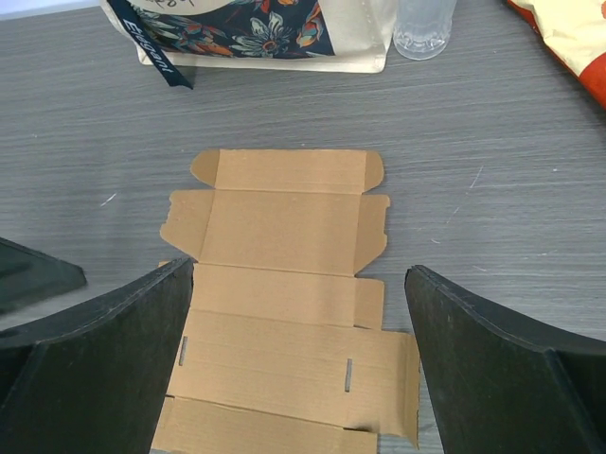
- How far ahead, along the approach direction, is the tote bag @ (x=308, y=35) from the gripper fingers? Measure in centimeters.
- 33 centimeters
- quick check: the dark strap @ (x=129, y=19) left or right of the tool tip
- Left
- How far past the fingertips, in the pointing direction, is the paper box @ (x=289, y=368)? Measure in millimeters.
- 44 millimeters
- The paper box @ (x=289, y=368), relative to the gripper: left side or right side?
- Left
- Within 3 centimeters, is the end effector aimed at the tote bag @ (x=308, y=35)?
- Nope
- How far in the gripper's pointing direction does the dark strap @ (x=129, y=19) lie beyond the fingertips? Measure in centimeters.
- 32 centimeters
